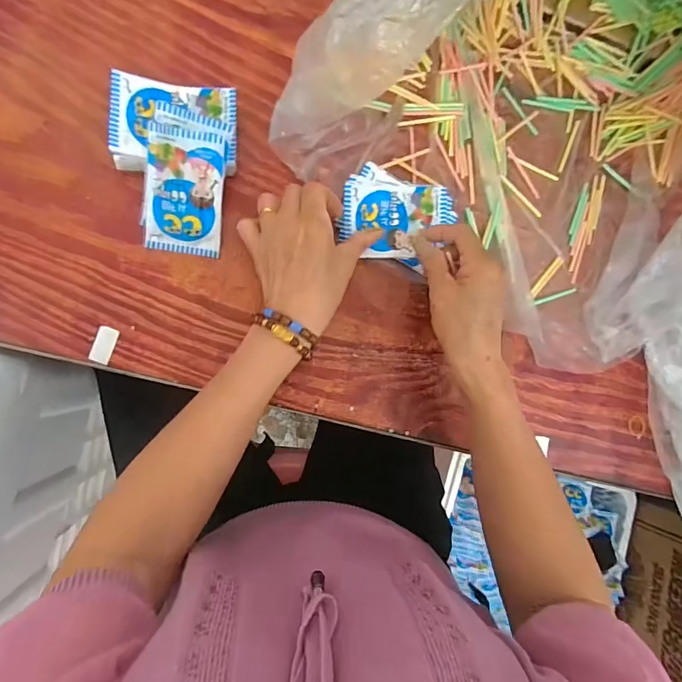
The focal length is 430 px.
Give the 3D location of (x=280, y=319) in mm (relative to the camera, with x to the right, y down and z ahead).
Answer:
(-47, -17, 333)

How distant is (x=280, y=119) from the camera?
1.024ft

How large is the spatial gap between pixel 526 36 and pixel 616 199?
0.201m

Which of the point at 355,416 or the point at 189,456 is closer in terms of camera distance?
the point at 189,456

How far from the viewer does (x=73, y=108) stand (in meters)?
0.386

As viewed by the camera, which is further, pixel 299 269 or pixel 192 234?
pixel 192 234

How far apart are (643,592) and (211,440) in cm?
98.0

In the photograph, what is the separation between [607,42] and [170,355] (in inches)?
22.67

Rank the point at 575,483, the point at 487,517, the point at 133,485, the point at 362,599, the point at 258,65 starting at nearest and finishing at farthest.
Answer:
the point at 362,599 → the point at 133,485 → the point at 487,517 → the point at 258,65 → the point at 575,483

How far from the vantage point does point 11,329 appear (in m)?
0.370

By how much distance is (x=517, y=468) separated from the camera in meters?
0.341

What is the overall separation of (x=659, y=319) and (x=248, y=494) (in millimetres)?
487

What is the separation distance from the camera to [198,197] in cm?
37.5

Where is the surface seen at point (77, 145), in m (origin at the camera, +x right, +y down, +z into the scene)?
(-0.238, -0.176, 0.383)

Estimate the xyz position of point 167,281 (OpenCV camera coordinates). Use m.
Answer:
(-0.162, -0.056, 0.395)

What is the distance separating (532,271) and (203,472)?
0.373 metres

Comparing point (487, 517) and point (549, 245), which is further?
point (549, 245)

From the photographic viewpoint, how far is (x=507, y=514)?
350 millimetres

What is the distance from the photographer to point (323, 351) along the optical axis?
0.414 meters

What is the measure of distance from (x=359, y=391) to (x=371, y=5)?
29.9 cm

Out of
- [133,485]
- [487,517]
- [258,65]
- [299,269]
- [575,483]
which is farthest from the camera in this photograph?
[575,483]

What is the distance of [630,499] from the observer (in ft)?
2.974

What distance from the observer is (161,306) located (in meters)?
0.391
